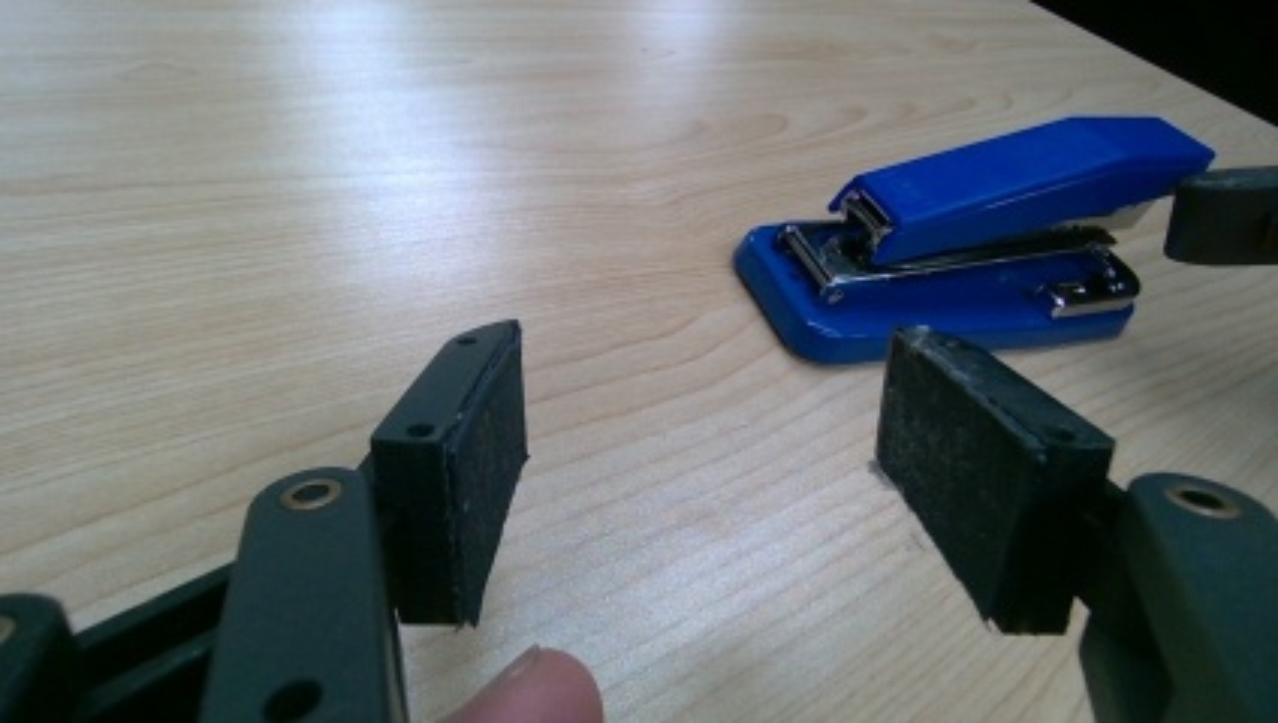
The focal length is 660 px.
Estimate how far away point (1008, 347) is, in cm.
19.5
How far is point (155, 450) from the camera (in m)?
0.12
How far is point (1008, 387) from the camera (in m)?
0.08
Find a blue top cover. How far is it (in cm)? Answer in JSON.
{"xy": [1071, 170], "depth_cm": 17.2}
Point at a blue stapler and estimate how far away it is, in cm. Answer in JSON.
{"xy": [956, 251], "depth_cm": 18.2}
